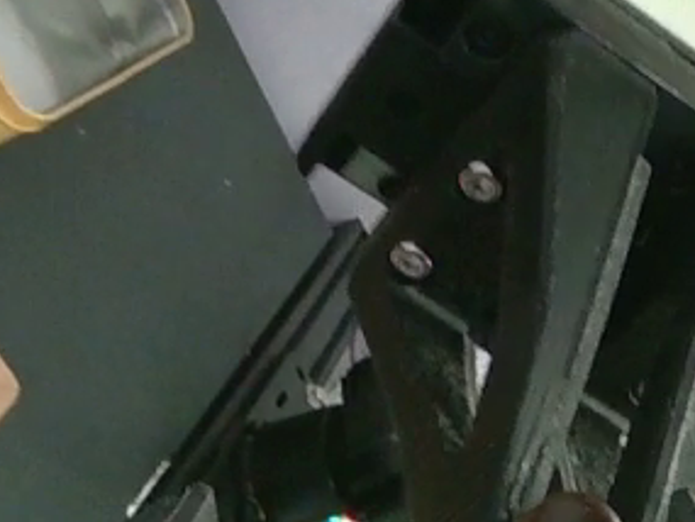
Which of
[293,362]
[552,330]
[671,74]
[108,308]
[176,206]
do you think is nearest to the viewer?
[552,330]

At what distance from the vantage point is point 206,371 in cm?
57.2

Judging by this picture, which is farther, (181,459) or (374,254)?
(181,459)

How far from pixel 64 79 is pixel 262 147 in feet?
0.69

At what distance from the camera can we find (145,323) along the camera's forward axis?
53.4cm

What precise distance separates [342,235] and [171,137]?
0.21m

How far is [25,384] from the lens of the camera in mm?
446

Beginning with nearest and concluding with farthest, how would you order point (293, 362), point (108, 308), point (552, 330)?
point (552, 330) < point (108, 308) < point (293, 362)

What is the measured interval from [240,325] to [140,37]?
0.612ft

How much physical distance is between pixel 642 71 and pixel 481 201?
0.108ft

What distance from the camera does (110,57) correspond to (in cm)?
56.7

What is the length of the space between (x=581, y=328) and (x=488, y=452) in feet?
0.07

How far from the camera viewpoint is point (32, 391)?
44.9cm

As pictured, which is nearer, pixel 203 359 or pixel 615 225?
pixel 615 225

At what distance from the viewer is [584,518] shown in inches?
3.99

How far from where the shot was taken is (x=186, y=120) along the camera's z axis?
63.4cm

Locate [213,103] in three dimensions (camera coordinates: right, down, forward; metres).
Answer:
(-0.092, -0.110, 0.674)

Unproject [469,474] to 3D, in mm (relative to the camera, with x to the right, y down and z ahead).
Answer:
(16, 27, 121)

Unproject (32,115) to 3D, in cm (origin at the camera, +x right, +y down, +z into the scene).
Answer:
(-13.4, -6.3, 42.0)

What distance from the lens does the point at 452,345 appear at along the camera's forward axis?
0.16 meters

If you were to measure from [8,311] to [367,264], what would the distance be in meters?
0.32

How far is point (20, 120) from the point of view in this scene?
0.42m

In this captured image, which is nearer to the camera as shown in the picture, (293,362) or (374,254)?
(374,254)
